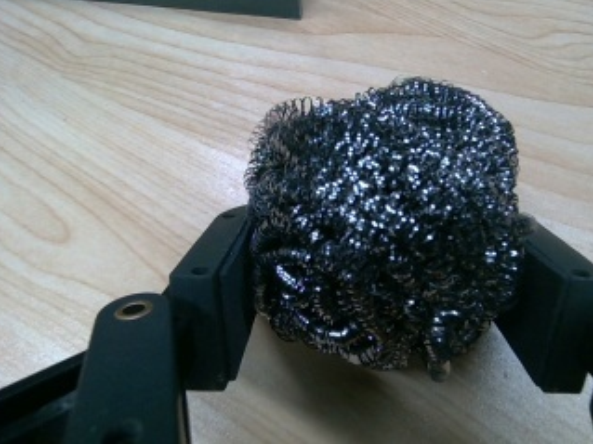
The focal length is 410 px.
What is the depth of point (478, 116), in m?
0.076
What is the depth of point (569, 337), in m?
0.070
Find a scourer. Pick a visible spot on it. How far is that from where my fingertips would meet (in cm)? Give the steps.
Where the fingertips would meet: at (369, 244), depth ≈ 11.2 cm
Scourer: at (391, 227), depth ≈ 6.2 cm
Ahead = object depth - fingertip depth = 6.2 - 11.2 = -5.0 cm
Right of the fingertips ≈ -0.1 cm
Down from the fingertips ≈ -0.6 cm
Straight-line distance = √(ahead² + right² + down²) = √((-5.0)² + (-0.1)² + (-0.6)²) = 5.0 cm
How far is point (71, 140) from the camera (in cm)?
13.6
